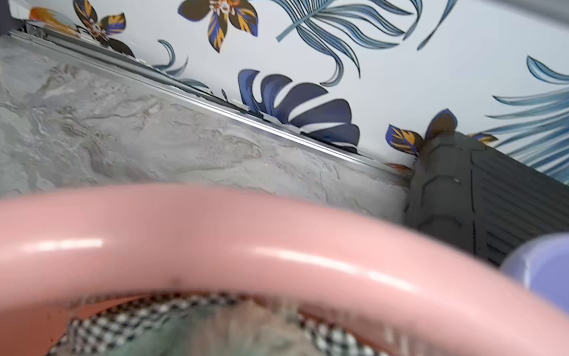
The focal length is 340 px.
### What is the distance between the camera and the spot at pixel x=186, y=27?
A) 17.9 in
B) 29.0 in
A

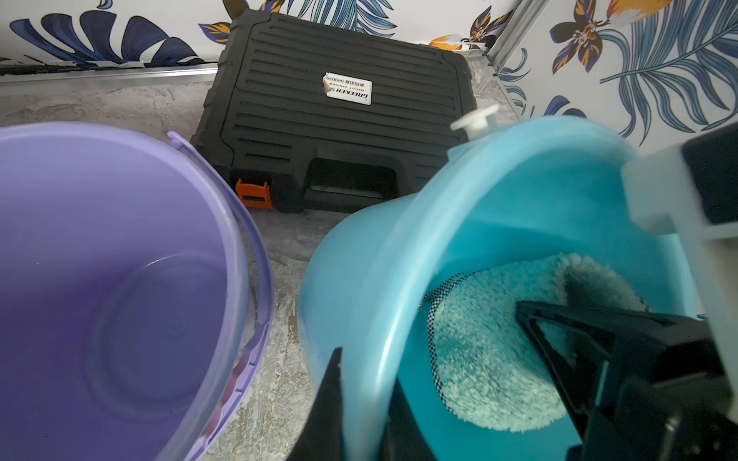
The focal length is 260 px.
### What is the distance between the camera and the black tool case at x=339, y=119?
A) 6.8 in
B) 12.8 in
B

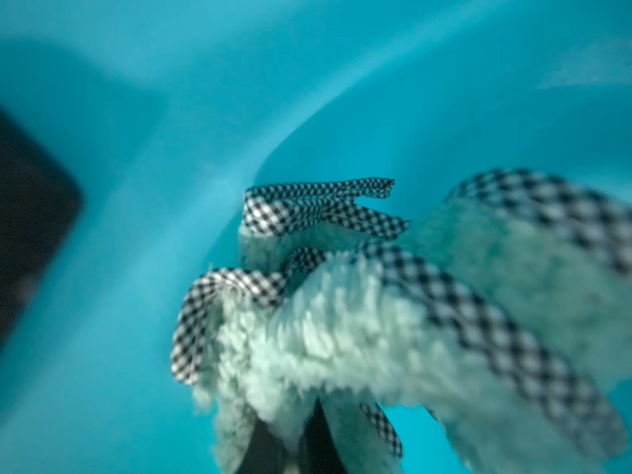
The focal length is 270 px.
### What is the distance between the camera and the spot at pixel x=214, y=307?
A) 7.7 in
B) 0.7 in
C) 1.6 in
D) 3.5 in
D

